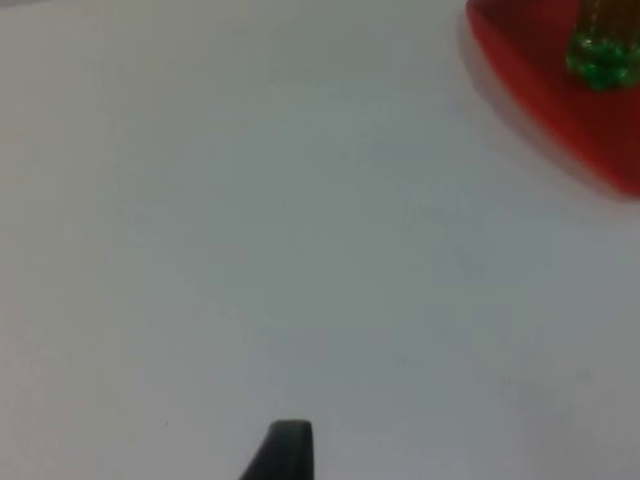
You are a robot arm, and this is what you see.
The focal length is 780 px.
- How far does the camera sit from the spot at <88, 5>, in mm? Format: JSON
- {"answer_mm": 720}
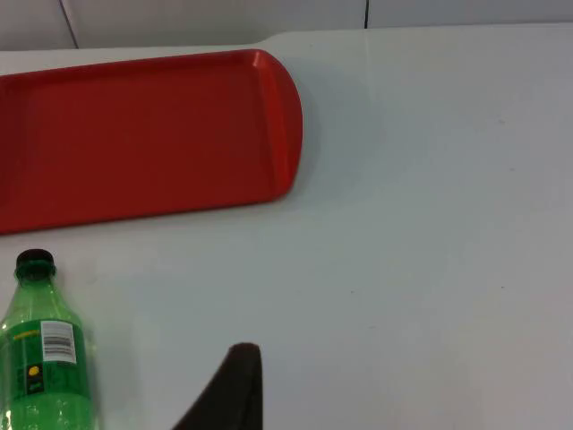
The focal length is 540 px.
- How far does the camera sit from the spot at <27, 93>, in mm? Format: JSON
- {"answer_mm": 659}
